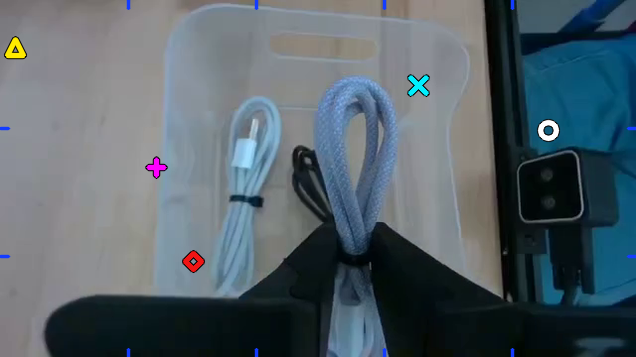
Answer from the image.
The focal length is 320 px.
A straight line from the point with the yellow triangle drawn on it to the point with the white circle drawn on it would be 59.4 cm long.
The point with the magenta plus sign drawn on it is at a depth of 19.7 cm.
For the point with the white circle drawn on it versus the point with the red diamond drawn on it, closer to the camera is the point with the red diamond drawn on it.
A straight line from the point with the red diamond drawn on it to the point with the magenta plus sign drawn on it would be 6.3 cm long.
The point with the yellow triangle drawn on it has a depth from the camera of 19.8 cm.
